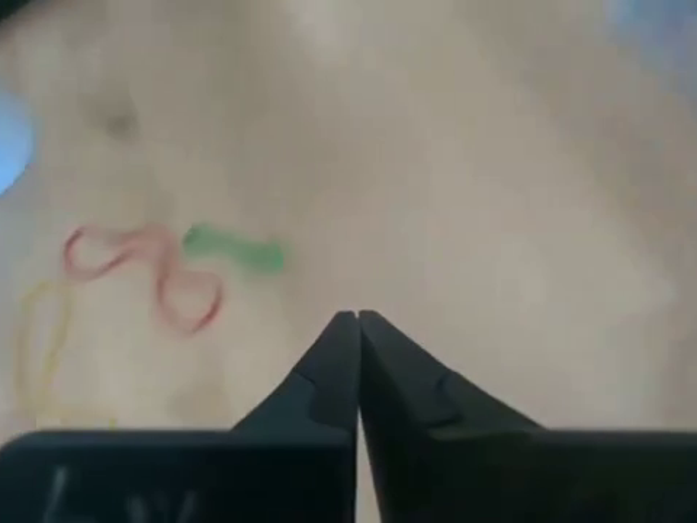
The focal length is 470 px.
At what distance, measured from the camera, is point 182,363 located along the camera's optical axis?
0.948 ft

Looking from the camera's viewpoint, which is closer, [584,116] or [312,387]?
[312,387]

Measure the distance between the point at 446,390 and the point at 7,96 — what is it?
1.479 ft

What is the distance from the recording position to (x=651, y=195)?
25.7 centimetres

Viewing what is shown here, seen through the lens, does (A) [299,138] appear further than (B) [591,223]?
Yes

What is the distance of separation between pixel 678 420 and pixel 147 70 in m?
0.413

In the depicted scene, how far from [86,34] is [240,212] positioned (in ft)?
0.820

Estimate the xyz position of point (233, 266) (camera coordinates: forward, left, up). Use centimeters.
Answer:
(30.0, 7.5, -0.3)

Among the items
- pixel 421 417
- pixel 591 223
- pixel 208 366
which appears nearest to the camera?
pixel 421 417

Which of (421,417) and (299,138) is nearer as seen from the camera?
(421,417)

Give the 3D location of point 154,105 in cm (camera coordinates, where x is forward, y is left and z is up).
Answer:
(35.5, 15.1, 12.2)

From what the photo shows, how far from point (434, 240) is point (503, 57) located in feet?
0.413

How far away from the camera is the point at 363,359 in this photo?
0.083m

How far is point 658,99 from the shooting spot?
0.270 m

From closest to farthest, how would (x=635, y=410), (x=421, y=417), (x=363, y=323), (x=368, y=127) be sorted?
(x=421, y=417), (x=363, y=323), (x=635, y=410), (x=368, y=127)

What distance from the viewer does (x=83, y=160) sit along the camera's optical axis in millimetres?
357

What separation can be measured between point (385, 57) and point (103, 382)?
28.7 centimetres

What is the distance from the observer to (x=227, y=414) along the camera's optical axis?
27.3 centimetres

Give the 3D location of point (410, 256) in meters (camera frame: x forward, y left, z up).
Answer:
(0.276, -0.035, 0.003)

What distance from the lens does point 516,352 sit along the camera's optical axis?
0.818 ft

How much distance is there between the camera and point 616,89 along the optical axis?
27.7 cm

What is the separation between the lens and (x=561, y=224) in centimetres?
26.3

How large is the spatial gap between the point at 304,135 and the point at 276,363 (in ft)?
0.495
